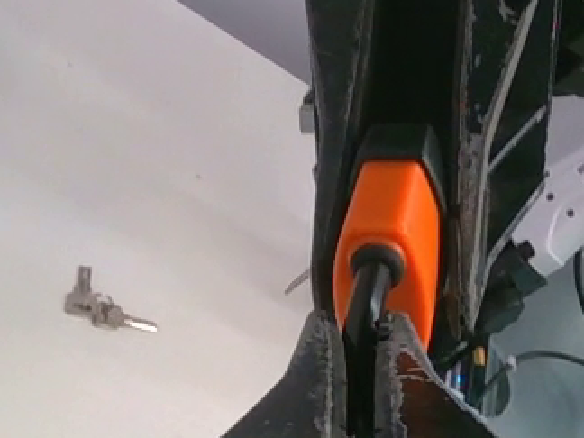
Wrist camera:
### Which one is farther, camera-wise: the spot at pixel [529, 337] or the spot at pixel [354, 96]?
spot at pixel [529, 337]

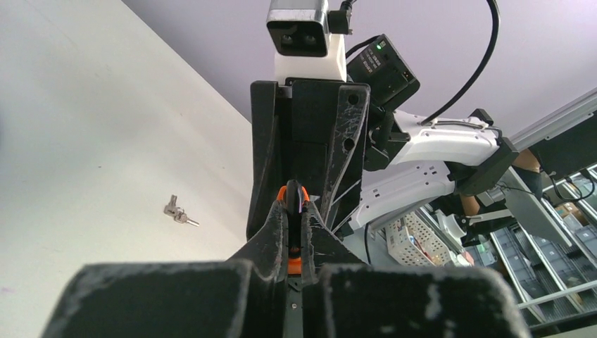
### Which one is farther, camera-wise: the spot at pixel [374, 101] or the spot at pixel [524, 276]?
spot at pixel [524, 276]

